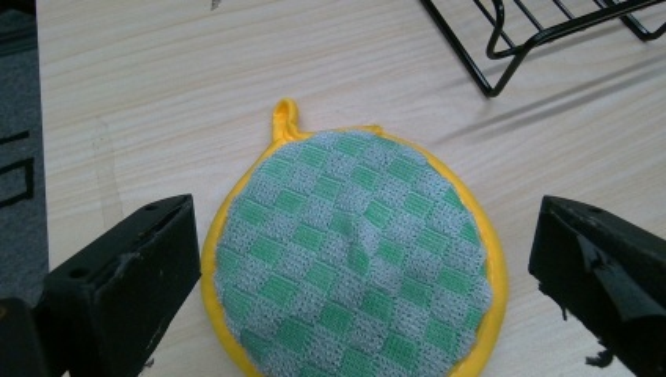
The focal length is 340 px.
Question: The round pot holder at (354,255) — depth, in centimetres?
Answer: 12.6 cm.

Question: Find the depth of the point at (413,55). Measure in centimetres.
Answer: About 20.1 cm from the camera.

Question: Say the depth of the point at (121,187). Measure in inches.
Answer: The depth is 6.8 in.

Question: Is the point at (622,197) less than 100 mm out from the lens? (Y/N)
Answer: N

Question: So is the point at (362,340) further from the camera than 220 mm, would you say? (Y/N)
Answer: N

